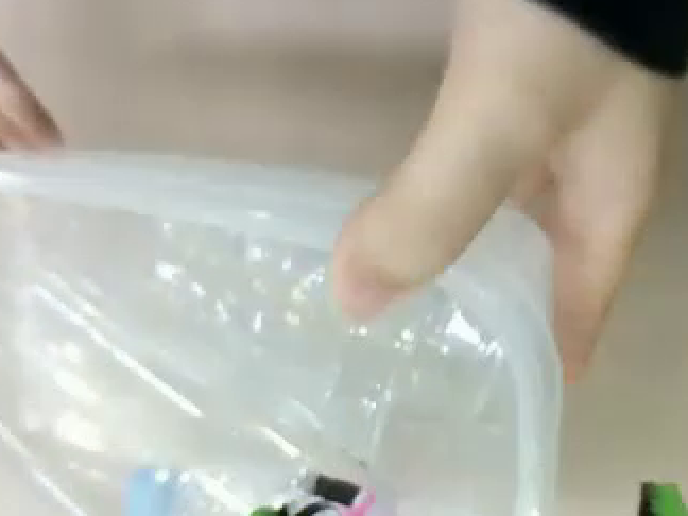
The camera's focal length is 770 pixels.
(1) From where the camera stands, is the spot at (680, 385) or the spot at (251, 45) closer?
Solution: The spot at (680, 385)
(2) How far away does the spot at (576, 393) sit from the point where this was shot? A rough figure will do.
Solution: 0.38 metres
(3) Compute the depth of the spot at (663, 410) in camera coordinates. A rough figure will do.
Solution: 0.36 metres
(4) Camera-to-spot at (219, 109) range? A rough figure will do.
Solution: 0.43 metres
